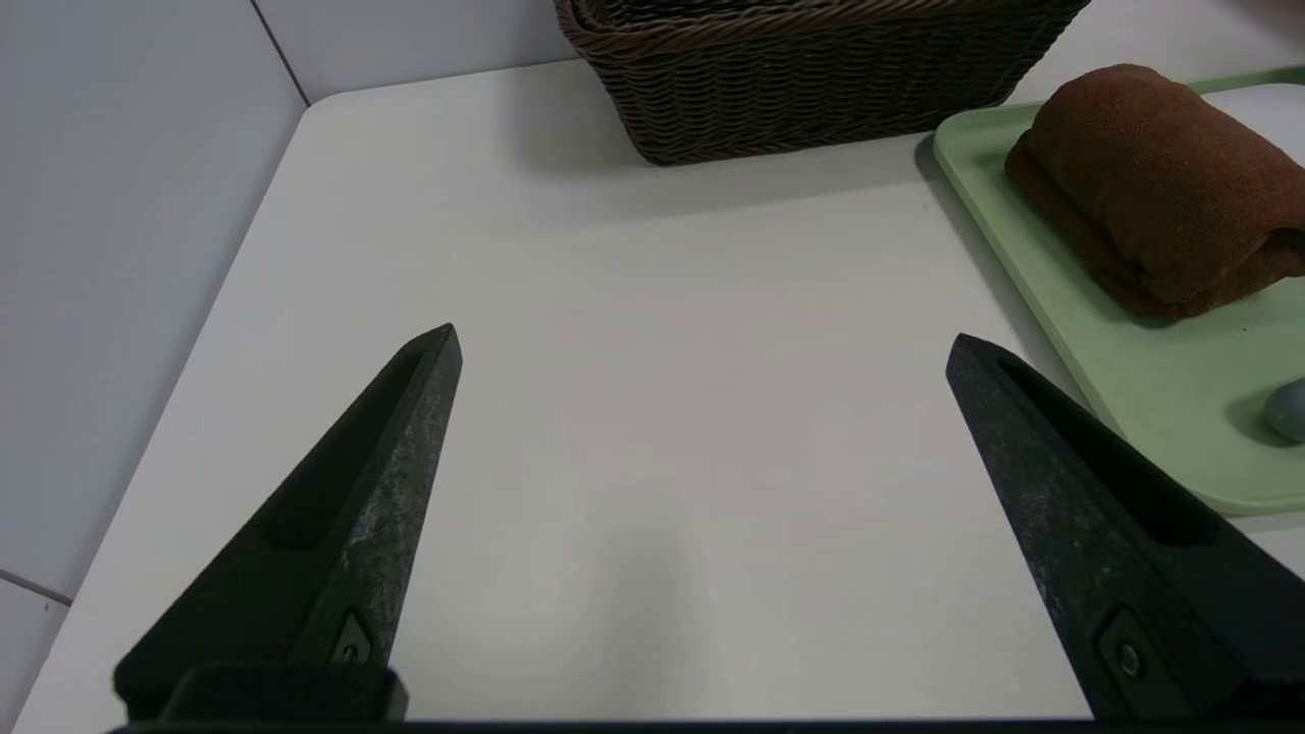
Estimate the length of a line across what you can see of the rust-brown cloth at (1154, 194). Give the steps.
Actual size: about 12.8 cm
Edge pixels: (1040, 112), (1276, 281)
Size in the image = sqrt((1276 - 1040)^2 + (281 - 112)^2) = 290 px
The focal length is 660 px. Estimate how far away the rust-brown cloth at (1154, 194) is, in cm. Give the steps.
Depth = focal length * actual size / size in the image = 660 * 12.8 / 290 = 29.1 cm
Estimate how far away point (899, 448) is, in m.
0.27
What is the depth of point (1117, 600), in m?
0.08
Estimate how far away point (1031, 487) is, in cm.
9.5
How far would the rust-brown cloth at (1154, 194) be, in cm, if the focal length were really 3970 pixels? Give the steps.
Depth = focal length * actual size / size in the image = 3970 * 12.8 / 290 = 175.2 cm
